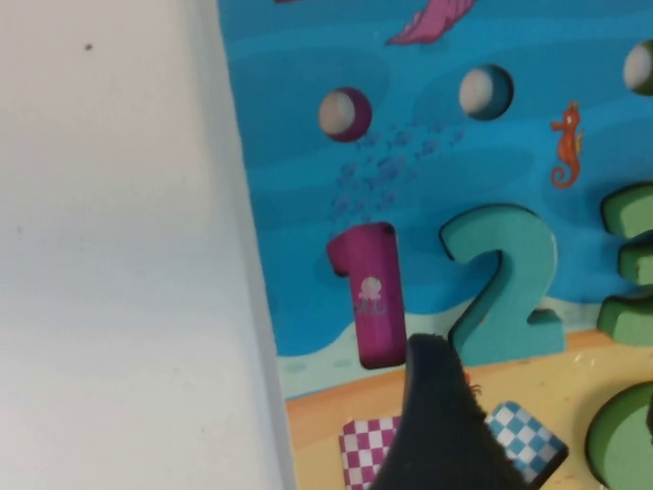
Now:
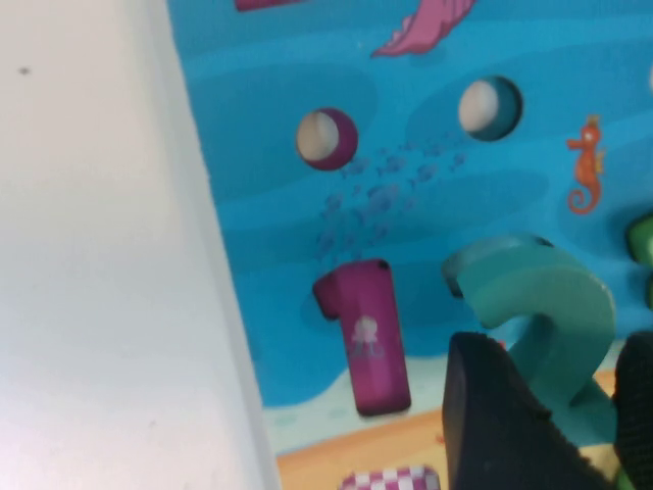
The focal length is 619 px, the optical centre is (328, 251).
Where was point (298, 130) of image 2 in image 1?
[320, 106]
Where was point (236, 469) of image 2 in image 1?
[249, 415]
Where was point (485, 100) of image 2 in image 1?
[482, 86]
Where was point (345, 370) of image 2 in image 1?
[351, 323]
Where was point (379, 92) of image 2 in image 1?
[391, 75]
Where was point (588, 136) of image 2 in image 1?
[569, 119]
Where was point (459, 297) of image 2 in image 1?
[452, 258]
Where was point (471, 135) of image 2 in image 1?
[470, 115]
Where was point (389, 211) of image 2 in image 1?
[396, 180]
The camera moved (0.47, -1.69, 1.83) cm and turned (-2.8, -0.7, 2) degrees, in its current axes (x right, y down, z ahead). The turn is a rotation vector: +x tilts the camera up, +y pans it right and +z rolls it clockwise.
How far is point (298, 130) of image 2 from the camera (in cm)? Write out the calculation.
Same point in image 1: (320, 106)
Lens distortion: small
Corrected for the turn = (320, 106) rotated by (2.8, 0.7, -2) degrees = (322, 74)
Parallax in y = 74 - 130 = -56 px
Pixels from centre = 74 - 251 = -177 px
Depth = (focal length · move down - pixels from centre · move ahead) / parallax = (619 · (-1.69) - (-177) · 1.83) / (-56) = (-1046.11 - (-323.91)) / (-56) = -722.2 / (-56) = 12.9 cm
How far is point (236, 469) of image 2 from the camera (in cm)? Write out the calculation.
Same point in image 1: (249, 415)
Lens distortion: small
Corrected for the turn = (249, 415) rotated by (2.8, 0.7, -2) degrees = (263, 385)
Parallax in y = 385 - 469 = -84 px
Pixels from centre = 385 - 251 = 134 px
Depth = (focal length · move down - pixels from centre · move ahead) / parallax = (619 · (-1.69) - 134 · 1.83) / (-84) = (-1046.11 - 245.22) / (-84) = -1291.33 / (-84) = 15.4 cm
